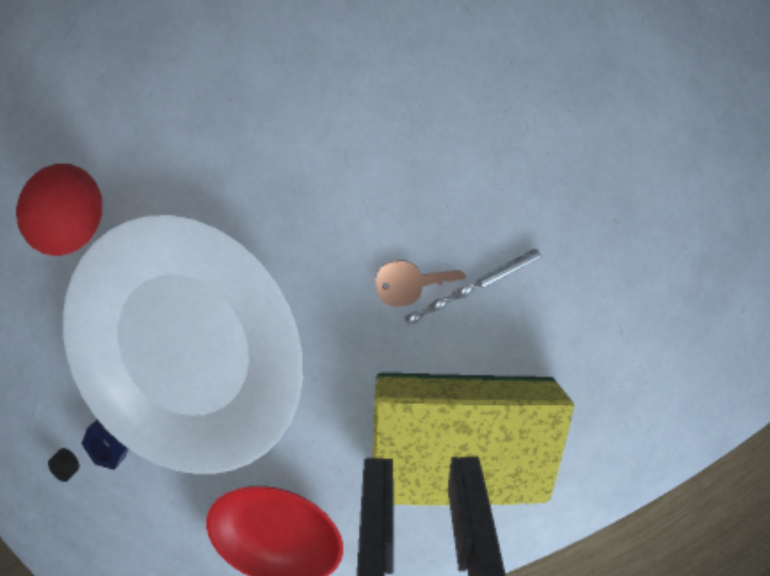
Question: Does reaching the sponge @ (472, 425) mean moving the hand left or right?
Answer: right

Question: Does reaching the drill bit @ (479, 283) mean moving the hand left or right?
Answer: right

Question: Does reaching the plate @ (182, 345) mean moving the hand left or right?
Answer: left

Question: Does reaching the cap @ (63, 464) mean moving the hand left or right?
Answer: left

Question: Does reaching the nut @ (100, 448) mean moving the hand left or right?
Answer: left

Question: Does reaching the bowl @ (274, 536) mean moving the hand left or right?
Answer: left

